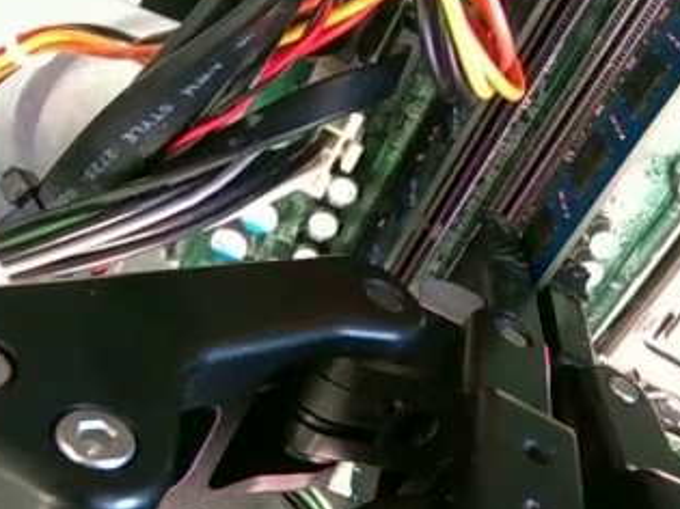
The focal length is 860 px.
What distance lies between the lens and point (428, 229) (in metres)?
0.180

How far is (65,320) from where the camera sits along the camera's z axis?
86 mm

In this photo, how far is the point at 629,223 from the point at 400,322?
3.45 inches

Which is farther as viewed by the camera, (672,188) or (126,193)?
(672,188)

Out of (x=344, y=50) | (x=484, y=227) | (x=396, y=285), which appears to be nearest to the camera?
(x=396, y=285)

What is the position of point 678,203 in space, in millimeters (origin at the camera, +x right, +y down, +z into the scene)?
(71, -11, 175)

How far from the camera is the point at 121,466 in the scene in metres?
0.072

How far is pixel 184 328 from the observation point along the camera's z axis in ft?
0.302

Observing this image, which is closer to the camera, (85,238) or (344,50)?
(85,238)

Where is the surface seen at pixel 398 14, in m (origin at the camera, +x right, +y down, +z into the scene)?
(0.010, -0.041, 0.150)

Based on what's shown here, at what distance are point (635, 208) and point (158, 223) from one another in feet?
0.332

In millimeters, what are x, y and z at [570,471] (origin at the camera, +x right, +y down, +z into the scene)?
(25, 24, 90)

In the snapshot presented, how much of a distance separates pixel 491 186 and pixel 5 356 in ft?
0.382

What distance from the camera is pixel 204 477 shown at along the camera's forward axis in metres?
0.103

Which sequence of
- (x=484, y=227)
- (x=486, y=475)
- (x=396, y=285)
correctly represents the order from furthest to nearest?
(x=484, y=227)
(x=396, y=285)
(x=486, y=475)

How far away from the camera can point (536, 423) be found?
9.7 centimetres

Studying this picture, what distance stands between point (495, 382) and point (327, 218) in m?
0.076

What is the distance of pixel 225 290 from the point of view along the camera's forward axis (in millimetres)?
102

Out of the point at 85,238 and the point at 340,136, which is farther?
the point at 340,136

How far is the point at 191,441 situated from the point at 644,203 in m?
0.118

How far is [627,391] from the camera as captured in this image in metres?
0.123

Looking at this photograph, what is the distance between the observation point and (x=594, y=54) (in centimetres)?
15.8
